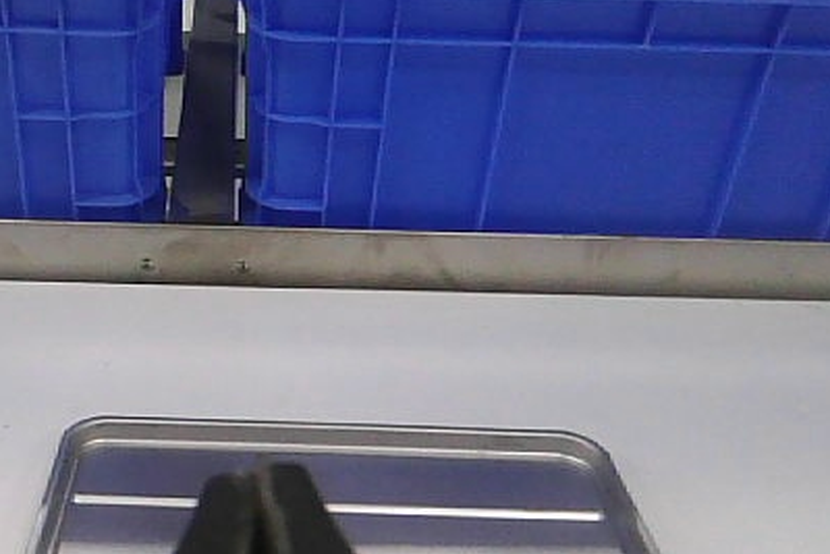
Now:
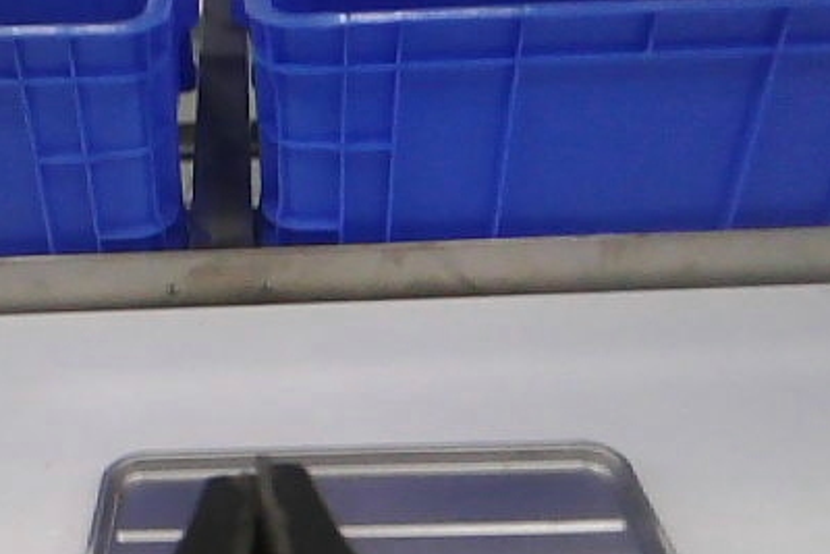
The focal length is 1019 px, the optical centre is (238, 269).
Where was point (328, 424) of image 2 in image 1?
[301, 402]
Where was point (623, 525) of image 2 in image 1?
[601, 518]
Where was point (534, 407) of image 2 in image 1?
[512, 398]
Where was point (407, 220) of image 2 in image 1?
[392, 208]
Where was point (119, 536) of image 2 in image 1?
[75, 498]
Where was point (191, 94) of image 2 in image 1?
[179, 78]
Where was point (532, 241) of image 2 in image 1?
[518, 236]
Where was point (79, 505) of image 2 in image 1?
[36, 466]
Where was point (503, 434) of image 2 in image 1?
[480, 422]
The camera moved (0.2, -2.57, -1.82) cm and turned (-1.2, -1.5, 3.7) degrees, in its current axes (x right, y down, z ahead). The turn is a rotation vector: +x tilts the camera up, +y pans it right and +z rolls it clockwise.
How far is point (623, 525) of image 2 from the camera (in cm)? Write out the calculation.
Same point in image 1: (601, 518)
Lens distortion: small
Corrected for the turn = (601, 518) rotated by (1.2, 1.5, -3.7) degrees = (644, 473)
Parallax in y = 473 - 525 = -52 px
Pixels from centre = 473 - 269 = 204 px
Depth = (focal length * move down - pixels from centre * move ahead) / parallax = (1019 * (-2.57) - 204 * (-1.82)) / (-52) = (-2618.83 - (-371.28)) / (-52) = -2247.55 / (-52) = 43.2 cm
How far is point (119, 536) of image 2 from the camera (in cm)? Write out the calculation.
Same point in image 1: (75, 498)
Lens distortion: small
Corrected for the turn = (75, 498) rotated by (1.2, 1.5, -3.7) degrees = (117, 484)
Parallax in y = 484 - 536 = -52 px
Pixels from centre = 484 - 269 = 215 px
Depth = (focal length * move down - pixels from centre * move ahead) / parallax = (1019 * (-2.57) - 215 * (-1.82)) / (-52) = (-2618.83 - (-391.3)) / (-52) = -2227.53 / (-52) = 42.8 cm
